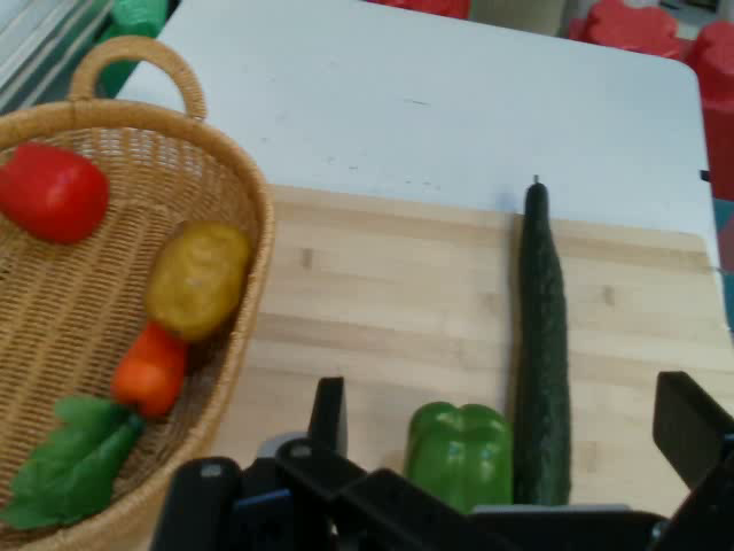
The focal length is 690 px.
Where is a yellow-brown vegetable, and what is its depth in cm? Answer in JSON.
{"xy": [197, 278], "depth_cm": 43.8}
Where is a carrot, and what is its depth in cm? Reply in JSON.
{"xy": [151, 372], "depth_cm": 43.5}
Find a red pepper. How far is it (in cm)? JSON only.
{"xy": [54, 194], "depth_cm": 49.9}
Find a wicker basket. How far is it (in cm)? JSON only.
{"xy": [72, 316], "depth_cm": 50.9}
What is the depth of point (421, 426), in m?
0.417
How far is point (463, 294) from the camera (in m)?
0.558
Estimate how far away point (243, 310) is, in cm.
43.0
